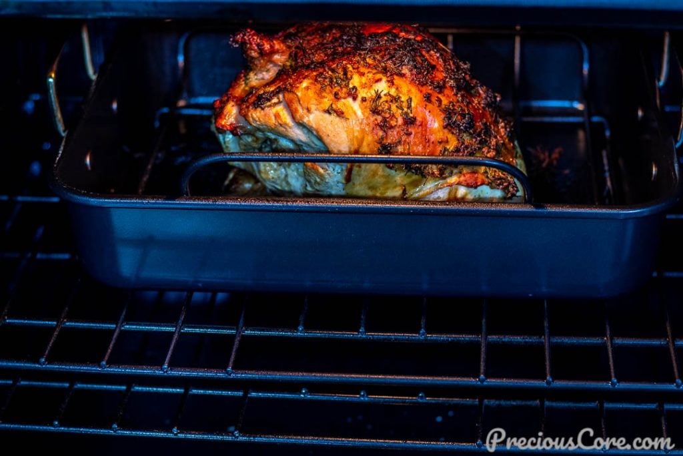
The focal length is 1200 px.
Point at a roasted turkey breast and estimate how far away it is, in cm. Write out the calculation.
Location: (364, 113)
Endpoints: (230, 88), (514, 143)
Apparent size = sqrt((514 - 230)^2 + (143 - 88)^2) = 289 px
Actual size ≈ 18.7 cm
Depth = focal length * actual size / apparent size = 1200 * 18.7 / 289 = 77.6 cm
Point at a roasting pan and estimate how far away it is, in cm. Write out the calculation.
Location: (375, 237)
Endpoints: (55, 184), (677, 179)
Apparent size = sqrt((677 - 55)^2 + (184 - 179)^2) = 622 px
Actual size ≈ 39.7 cm
Depth = focal length * actual size / apparent size = 1200 * 39.7 / 622 = 76.6 cm
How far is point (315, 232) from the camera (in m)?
0.732
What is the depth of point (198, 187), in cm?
86.3
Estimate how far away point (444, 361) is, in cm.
82.0
